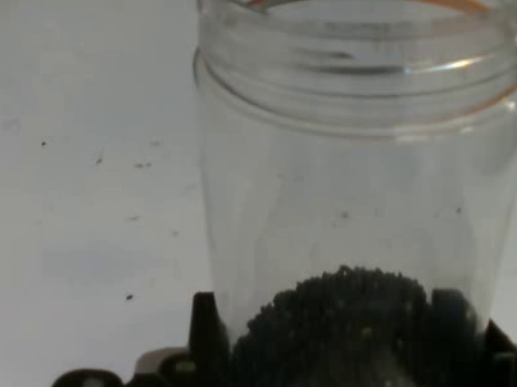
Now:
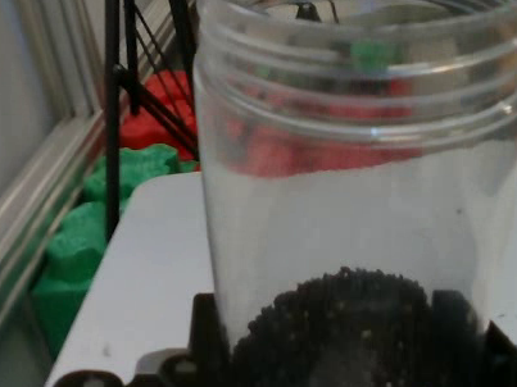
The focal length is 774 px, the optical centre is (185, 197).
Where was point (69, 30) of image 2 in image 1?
out of view
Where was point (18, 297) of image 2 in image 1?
out of view
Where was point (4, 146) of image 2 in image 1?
out of view
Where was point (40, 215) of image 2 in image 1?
out of view
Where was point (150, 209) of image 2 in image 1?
out of view
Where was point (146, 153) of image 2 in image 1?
out of view
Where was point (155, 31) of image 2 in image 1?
out of view
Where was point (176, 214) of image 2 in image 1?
out of view
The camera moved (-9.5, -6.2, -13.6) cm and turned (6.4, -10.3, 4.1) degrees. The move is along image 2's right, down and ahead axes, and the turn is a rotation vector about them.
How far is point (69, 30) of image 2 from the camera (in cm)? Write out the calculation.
Same point in image 1: out of view, so can't triangulate
Depth ≈ 112.0 cm
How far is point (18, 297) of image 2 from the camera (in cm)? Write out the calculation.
Same point in image 1: out of view, so can't triangulate
Depth ≈ 84.6 cm
